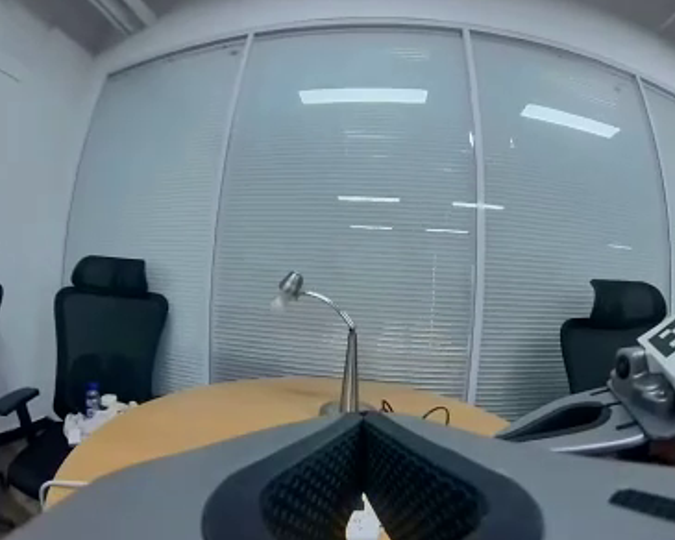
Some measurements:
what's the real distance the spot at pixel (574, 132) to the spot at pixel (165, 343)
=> Straight line: 213.6 cm.
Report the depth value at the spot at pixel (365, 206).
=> Maybe 107.1 cm.
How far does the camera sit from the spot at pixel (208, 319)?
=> Roughly 113.8 cm from the viewpoint.
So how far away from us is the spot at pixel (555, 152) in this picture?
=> Looks like 96.3 cm.
